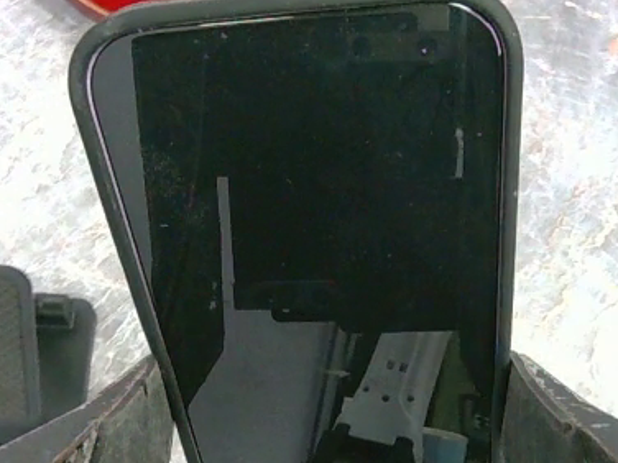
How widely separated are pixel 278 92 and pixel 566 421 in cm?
7.1

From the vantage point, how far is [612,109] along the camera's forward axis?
481 mm

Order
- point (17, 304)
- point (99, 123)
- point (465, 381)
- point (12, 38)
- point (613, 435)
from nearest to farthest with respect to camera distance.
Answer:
point (613, 435) → point (99, 123) → point (465, 381) → point (17, 304) → point (12, 38)

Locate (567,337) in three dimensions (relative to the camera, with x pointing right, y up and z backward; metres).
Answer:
(0.162, -0.066, -0.390)

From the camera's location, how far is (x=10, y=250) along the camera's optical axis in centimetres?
36.0

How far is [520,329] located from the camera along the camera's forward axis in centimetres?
38.7

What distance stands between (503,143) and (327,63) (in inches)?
1.31

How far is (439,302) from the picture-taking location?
0.126 meters

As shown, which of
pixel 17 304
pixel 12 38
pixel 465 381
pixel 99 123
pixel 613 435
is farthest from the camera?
pixel 12 38

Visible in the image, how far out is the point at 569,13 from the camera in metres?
0.518

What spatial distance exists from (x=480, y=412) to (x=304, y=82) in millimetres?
80

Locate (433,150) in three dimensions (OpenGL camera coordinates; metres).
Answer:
(0.022, 0.014, -0.112)

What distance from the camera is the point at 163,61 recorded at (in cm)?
10.8

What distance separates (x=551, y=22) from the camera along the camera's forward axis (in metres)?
0.510

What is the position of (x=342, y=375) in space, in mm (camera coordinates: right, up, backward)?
(7, -30, -134)

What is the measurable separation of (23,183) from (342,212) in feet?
1.019

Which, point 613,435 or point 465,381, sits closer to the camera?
point 613,435

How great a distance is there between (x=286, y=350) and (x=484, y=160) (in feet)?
0.179

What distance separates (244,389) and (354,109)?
2.53 inches

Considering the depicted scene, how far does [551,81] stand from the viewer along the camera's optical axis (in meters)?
0.482

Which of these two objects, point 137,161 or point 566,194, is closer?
point 137,161

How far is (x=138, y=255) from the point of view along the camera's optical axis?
0.124m

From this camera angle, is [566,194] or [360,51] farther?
[566,194]
